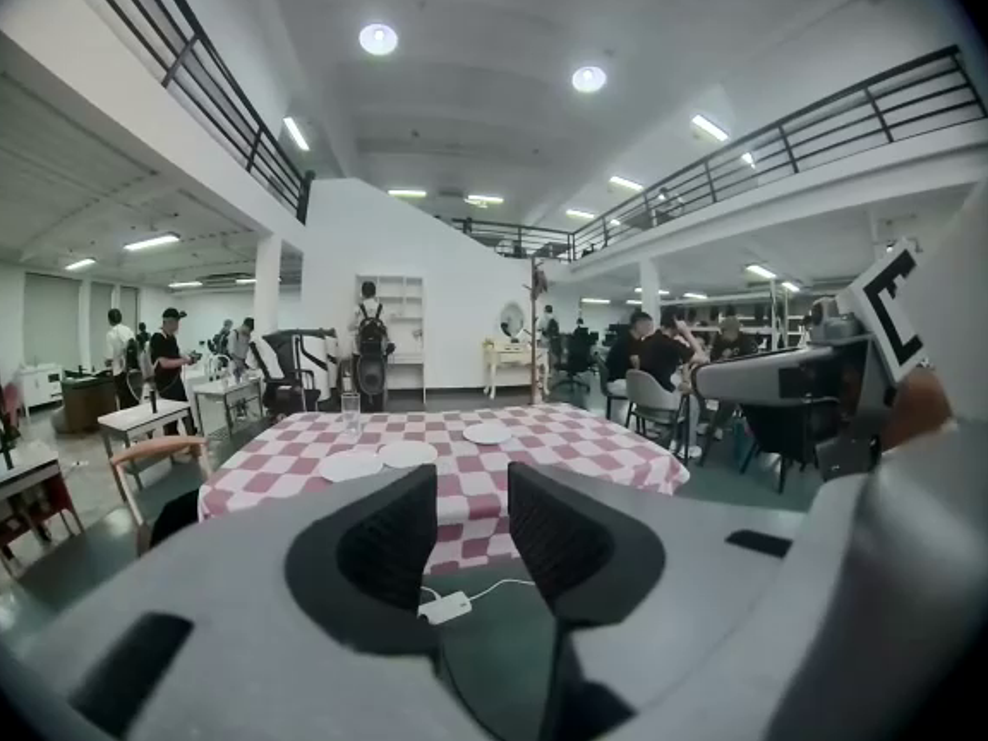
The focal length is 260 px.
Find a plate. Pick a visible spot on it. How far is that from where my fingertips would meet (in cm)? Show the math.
Where the fingertips would meet: at (487, 459), depth ≈ 11.0 cm
Plate: at (398, 455), depth ≈ 63.4 cm
Ahead = object depth - fingertip depth = 63.4 - 11.0 = 52.4 cm
Right of the fingertips ≈ -19.3 cm
Down from the fingertips ≈ 24.9 cm
Straight-line distance = √(ahead² + right² + down²) = √(52.4² + (-19.3)² + 24.9²) = 61.1 cm
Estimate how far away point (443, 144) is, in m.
5.76
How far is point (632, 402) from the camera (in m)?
2.06
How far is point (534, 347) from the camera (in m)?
2.24
